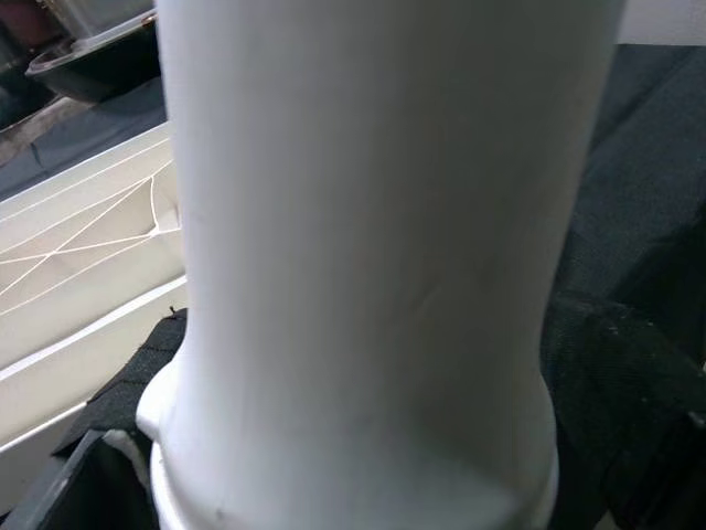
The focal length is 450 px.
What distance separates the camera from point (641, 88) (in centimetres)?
30.0

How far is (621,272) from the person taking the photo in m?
0.20

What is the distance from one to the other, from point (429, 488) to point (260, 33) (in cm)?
6.6

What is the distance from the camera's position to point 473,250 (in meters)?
0.06

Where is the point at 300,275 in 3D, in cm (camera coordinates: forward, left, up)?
(5.9, 0.7, -0.1)

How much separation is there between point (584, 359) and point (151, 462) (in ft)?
0.24

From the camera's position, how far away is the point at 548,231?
63mm

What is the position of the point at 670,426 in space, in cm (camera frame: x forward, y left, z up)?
(6.1, -4.3, -2.2)

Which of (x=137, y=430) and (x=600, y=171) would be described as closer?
(x=137, y=430)

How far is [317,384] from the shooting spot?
0.198 ft

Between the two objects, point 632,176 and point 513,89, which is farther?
point 632,176

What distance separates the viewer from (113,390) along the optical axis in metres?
0.07

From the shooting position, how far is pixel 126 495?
0.06 meters

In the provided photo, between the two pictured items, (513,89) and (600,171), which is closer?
(513,89)

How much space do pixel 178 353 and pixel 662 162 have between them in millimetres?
265

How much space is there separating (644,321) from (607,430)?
0.02 meters

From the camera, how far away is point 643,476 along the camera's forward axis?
0.211ft

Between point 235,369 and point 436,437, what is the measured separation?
0.03 meters

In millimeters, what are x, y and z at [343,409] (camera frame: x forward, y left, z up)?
(60, 2, -19)

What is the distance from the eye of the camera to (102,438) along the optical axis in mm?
61

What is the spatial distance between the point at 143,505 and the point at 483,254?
2.36 inches
